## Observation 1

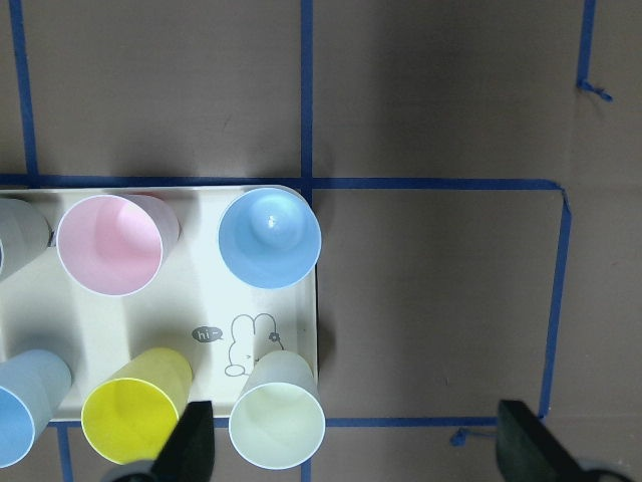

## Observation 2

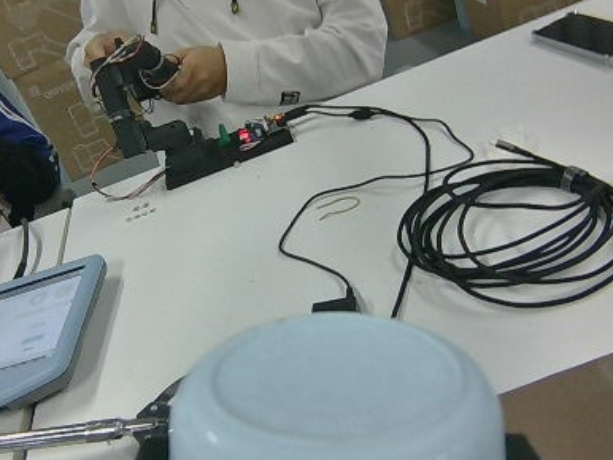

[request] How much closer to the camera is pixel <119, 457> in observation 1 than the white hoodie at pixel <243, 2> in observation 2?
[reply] 35.1 inches
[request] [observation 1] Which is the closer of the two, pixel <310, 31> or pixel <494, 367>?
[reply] pixel <310, 31>
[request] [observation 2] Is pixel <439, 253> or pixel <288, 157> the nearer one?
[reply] pixel <439, 253>
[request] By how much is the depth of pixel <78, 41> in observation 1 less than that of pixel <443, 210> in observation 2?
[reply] 16.6 inches
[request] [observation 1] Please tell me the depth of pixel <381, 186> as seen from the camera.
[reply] around 16.6 inches
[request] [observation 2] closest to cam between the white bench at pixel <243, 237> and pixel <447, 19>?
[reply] the white bench at pixel <243, 237>
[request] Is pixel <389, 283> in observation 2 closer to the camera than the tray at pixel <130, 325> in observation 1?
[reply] no
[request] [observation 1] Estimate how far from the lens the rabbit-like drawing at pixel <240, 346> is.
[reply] around 17.7 inches
